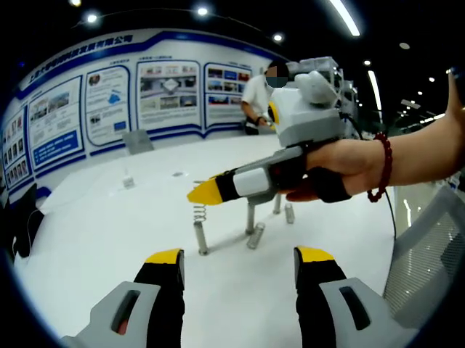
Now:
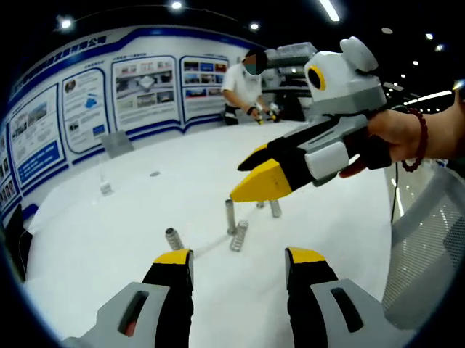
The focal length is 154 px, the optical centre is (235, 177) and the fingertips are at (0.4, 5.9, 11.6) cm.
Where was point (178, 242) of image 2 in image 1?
[203, 234]
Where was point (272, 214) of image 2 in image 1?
[286, 220]
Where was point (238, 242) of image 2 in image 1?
[254, 241]
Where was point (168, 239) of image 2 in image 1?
[196, 230]
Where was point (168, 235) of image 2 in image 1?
[196, 226]
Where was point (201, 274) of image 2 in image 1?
[218, 269]
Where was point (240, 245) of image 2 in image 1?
[256, 244]
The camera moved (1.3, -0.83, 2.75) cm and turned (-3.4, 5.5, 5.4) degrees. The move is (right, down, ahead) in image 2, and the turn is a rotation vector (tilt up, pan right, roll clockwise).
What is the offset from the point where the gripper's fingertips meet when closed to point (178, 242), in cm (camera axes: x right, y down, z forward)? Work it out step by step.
In image 1: (203, 234)
Lens distortion: too large to triangulate
Estimated depth ~ 16.0 cm
Right of the camera ~ -6.7 cm
Down from the camera ~ 7.6 cm
From the fingertips = (right, down, depth) - fingertips = (-6.7, 7.6, 16.0) - (0.4, 5.9, 11.6) = (-7.1, 1.7, 4.4) cm
Is that point where the fingertips would close? no
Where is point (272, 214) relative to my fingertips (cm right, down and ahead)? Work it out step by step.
In image 1: (286, 220)
Lens distortion: small
Corrected for the turn = (286, 220) rotated by (3.4, -5.5, -5.4) degrees = (273, 205)
Disparity in y = 205 - 214 = -9 px, too small to triangulate
Estimated depth ~ 25.7 cm
Right of the camera ~ 6.3 cm
Down from the camera ~ 6.5 cm
From the fingertips = (right, down, depth) - fingertips = (6.3, 6.5, 25.7) - (0.4, 5.9, 11.6) = (5.9, 0.6, 14.1) cm
Is that point where the fingertips would close? no
